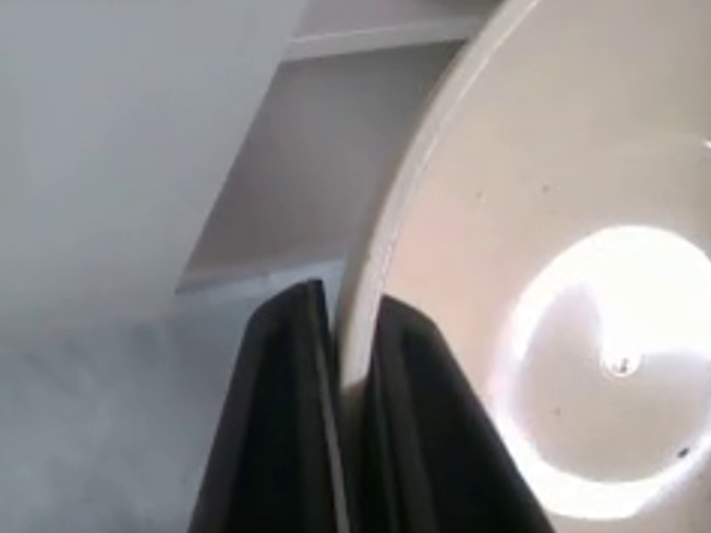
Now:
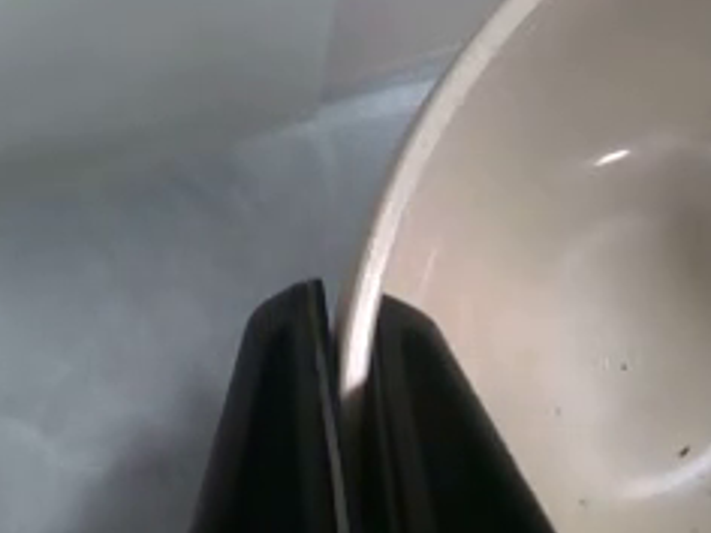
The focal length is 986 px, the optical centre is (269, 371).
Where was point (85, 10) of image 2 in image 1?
[15, 213]
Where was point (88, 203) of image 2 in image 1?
out of view
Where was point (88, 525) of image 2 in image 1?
out of view
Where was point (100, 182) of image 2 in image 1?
out of view
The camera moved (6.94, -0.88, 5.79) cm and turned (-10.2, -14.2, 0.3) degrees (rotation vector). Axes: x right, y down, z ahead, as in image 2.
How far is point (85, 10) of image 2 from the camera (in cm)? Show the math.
In image 1: (15, 213)
Lens distortion: small
With the camera's turn undone = (15, 213) rotated by (10.2, 14.2, -0.3) degrees = (258, 34)
Shift in x = 258 - 85 = 173 px
Pixels from centre = 258 - 269 = -11 px
Depth = (focal length · move right - pixels from centre · move ahead) / shift = (986 · 6.94 - (-11) · 5.79) / 173 = (6842.84 - (-63.69)) / 173 = 6906.53 / 173 = 39.9 cm
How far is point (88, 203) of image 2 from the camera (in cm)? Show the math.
In image 1: out of view, so can't triangulate
Depth ≈ 70.7 cm
